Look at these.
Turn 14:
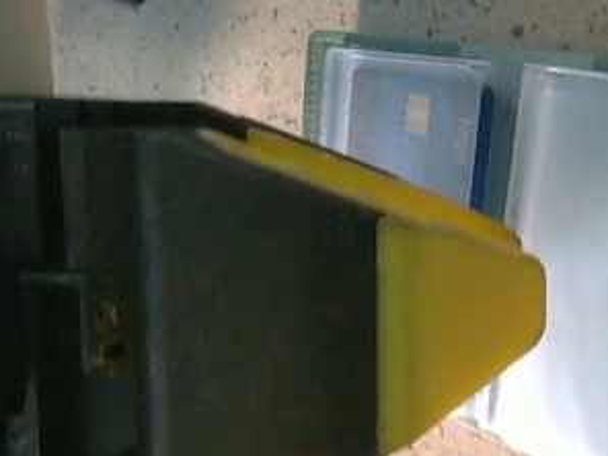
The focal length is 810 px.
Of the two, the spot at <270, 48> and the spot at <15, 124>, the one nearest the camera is the spot at <15, 124>.
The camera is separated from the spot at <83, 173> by 11.9 cm.
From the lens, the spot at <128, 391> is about 12.3 cm away.
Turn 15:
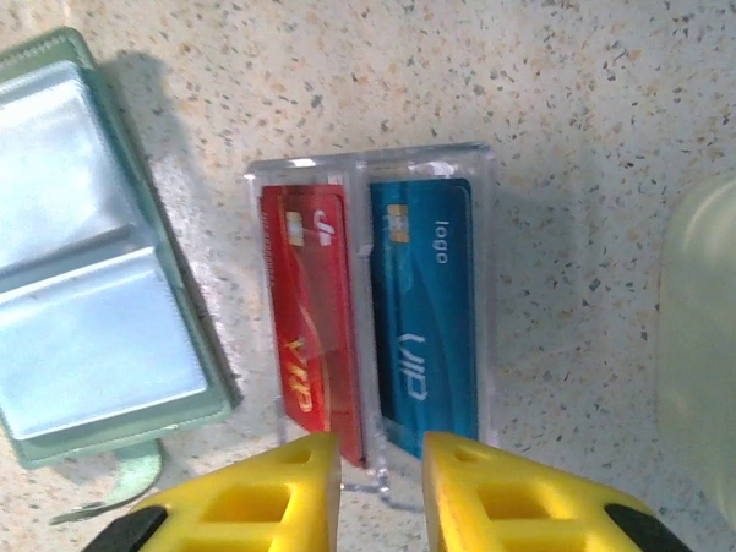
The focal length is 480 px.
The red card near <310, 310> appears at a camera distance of 15.3 cm.
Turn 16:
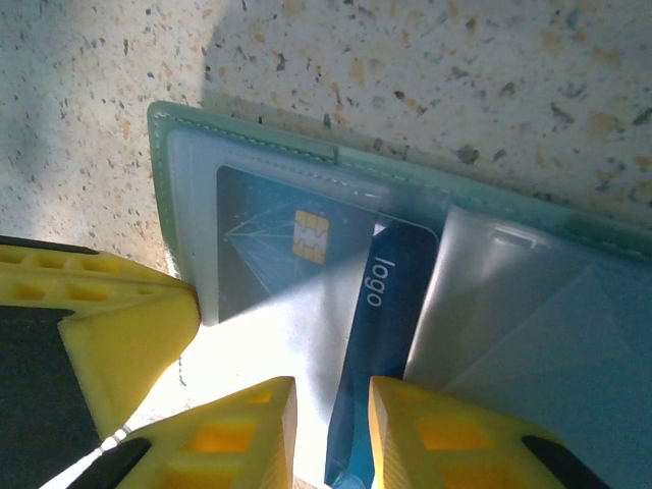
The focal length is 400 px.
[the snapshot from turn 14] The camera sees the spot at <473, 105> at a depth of 20.0 cm.
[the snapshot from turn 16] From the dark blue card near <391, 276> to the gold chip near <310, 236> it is 2.0 cm.
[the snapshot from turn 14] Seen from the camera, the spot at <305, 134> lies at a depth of 26.2 cm.
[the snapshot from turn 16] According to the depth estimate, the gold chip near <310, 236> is 8.8 cm from the camera.
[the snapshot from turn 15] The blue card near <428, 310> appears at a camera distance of 13.4 cm.
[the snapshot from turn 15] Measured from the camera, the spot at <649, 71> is 16.1 cm away.
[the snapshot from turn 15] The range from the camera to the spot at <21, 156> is 17.9 cm.
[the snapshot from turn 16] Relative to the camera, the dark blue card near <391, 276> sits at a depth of 7.9 cm.
